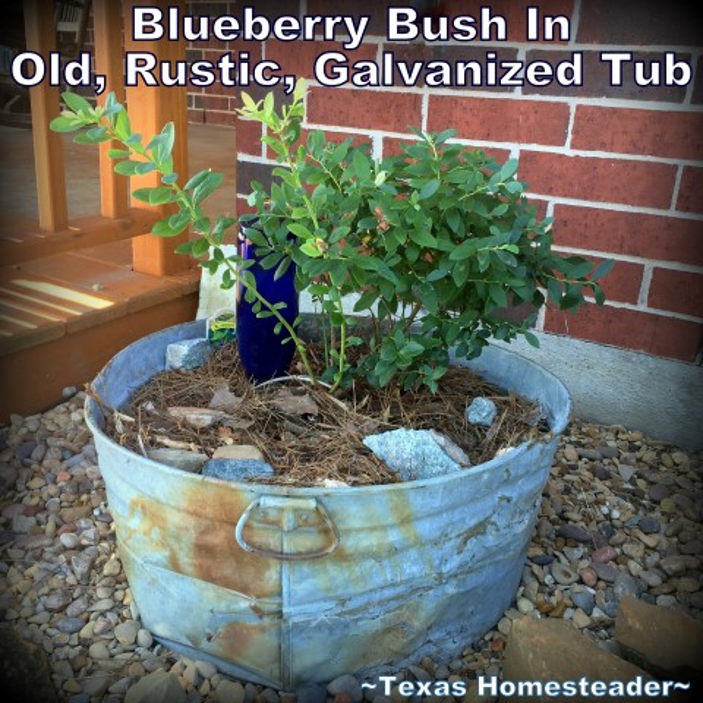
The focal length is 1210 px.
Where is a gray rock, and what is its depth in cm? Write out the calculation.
Position in the image: (412, 454)
Endpoints: (365, 438), (462, 469)
Span in the image = √((462 - 365)² + (469 - 438)²) = 102 px
Actual span ≈ 12.7 cm
Distance from the camera = focal length · actual span / span in the image = 1210 · 12.7 / 102 = 150.7 cm
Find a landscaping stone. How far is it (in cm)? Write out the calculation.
Position in the image: (551, 661)
Endpoints: (508, 646), (651, 677)
Span in the image = √((651 - 508)² + (677 - 646)²) = 146 px
Actual span ≈ 17.6 cm
Distance from the camera = focal length · actual span / span in the image = 1210 · 17.6 / 146 = 145.9 cm
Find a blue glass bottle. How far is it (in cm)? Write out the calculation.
Position in the image: (261, 330)
Endpoints: (255, 221), (267, 380)
Span in the image = √((267 - 255)² + (380 - 221)²) = 159 px
Actual span ≈ 22.4 cm
Distance from the camera = focal length · actual span / span in the image = 1210 · 22.4 / 159 = 170.5 cm
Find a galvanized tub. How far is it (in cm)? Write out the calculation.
Position in the image: (324, 547)
Endpoints: (122, 547), (526, 547)
Span in the image = 526 - 122 = 404 px
Actual span ≈ 48.9 cm
Distance from the camera = focal length · actual span / span in the image = 1210 · 48.9 / 404 = 146.5 cm
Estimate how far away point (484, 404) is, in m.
1.656
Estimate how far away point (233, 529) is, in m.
1.403
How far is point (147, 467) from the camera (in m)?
1.415
